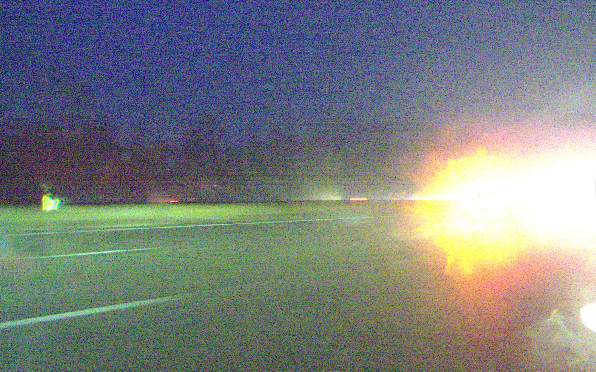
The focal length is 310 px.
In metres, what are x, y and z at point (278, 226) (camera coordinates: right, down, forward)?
(-0.80, 1.35, 11.33)

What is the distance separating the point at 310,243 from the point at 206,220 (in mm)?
6132

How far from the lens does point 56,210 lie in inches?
406

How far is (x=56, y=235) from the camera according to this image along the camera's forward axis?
8.50 metres

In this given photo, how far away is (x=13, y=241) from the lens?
25.5ft

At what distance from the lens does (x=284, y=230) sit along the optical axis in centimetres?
1030

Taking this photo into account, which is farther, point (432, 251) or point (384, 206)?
point (384, 206)

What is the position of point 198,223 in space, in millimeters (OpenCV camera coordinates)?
(-3959, 1321, 11853)

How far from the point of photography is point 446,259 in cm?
663

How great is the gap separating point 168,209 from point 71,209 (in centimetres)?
307

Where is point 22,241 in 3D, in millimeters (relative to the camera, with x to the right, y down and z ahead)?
(-7007, 1294, 7701)

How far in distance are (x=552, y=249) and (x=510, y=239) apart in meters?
1.42

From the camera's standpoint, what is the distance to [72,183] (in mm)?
33397

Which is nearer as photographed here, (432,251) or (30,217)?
(432,251)

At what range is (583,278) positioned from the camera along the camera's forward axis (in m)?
5.27

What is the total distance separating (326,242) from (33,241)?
24.4 feet

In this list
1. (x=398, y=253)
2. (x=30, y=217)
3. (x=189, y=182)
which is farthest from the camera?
(x=189, y=182)

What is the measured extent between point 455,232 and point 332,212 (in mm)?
6793

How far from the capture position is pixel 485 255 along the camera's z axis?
274 inches

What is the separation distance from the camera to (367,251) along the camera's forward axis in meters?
7.29

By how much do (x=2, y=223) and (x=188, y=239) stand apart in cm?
631

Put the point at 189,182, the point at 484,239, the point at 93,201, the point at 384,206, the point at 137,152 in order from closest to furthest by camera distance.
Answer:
the point at 484,239 → the point at 93,201 → the point at 384,206 → the point at 137,152 → the point at 189,182

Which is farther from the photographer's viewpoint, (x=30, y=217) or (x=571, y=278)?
(x=30, y=217)
